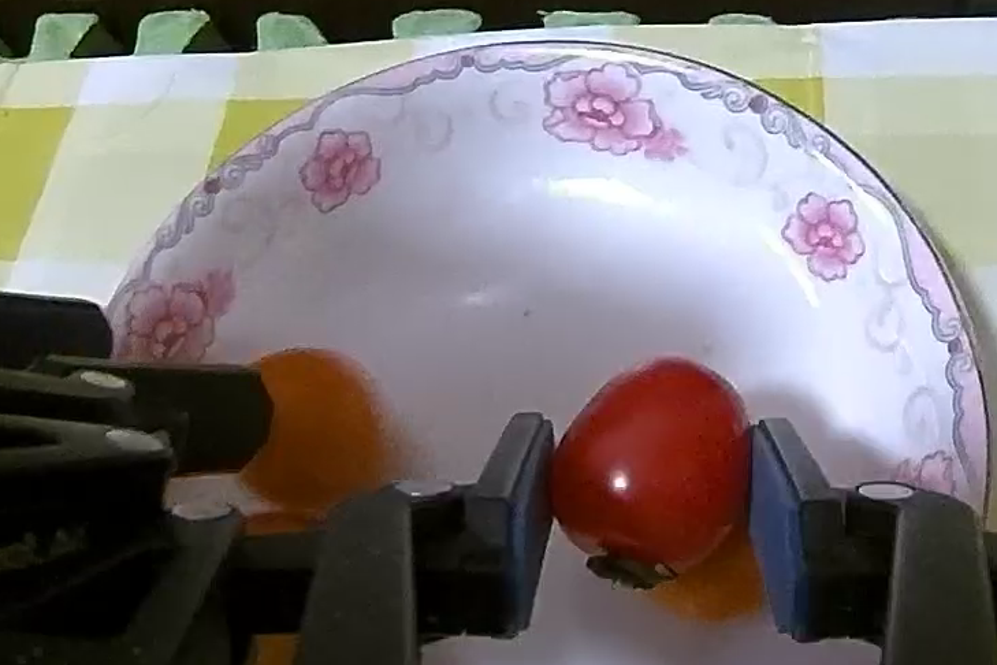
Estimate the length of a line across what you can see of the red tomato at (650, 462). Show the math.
Real size ≈ 2.9 cm
Endpoints: (650, 363), (650, 569)
Size in pixels = 569 - 363 = 206 px
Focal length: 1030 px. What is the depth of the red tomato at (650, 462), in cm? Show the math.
Distance from the camera = focal length × real size / size in pixels = 1030 × 2.9 / 206 = 14.5 cm
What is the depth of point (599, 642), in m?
0.181
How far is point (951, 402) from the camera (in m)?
0.176
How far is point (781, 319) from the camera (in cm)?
21.2
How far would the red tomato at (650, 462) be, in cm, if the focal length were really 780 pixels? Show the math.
Distance from the camera = focal length × real size / size in pixels = 780 × 2.9 / 206 = 11.0 cm
